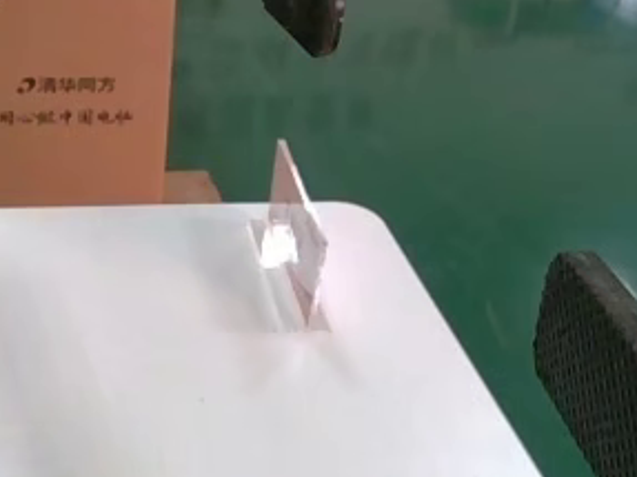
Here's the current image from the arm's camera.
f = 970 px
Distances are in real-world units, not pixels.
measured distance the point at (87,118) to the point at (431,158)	4.0 ft.
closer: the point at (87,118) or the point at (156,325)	The point at (156,325).
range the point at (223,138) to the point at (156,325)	6.4 ft.
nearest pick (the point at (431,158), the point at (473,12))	The point at (431,158).
